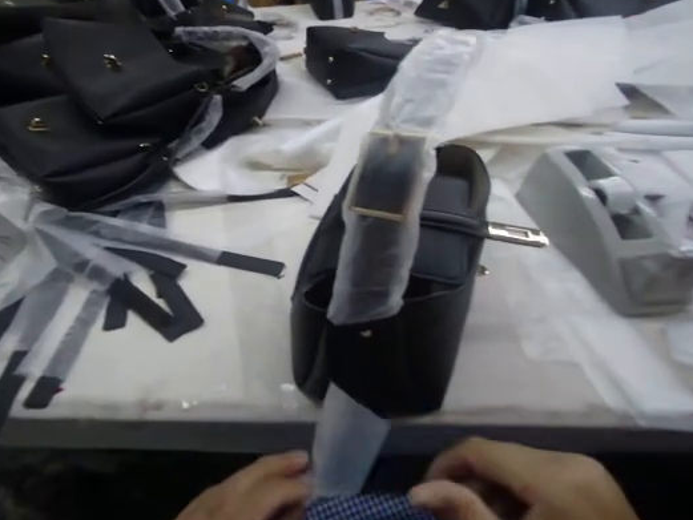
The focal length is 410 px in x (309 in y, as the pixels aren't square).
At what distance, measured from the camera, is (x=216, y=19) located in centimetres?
88.2

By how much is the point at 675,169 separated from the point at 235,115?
2.007ft

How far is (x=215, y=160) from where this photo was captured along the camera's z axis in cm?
57.5

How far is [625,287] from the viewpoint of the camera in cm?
40.1

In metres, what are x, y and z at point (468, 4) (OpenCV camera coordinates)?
(0.315, -0.857, 0.927)

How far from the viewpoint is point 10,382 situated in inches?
15.00

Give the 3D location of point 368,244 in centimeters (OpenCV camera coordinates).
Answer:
(1.0, -1.0, 18.9)

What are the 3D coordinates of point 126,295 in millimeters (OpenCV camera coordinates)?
(-234, 48, 441)

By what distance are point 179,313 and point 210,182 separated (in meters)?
0.251

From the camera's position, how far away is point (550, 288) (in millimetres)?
430

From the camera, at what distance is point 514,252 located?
0.466m

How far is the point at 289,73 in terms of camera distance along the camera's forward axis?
2.510 feet

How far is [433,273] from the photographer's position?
284 millimetres

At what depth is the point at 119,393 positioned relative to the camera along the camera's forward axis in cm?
37.4
